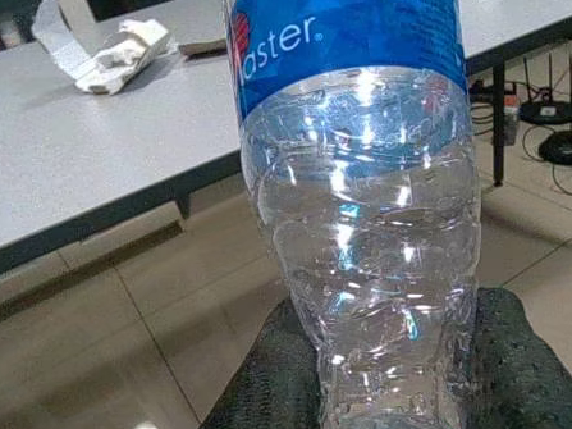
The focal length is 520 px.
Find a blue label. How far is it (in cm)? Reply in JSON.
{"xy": [301, 26], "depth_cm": 8.2}
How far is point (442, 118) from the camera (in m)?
0.087
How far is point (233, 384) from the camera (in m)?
0.075
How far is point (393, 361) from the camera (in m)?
0.085
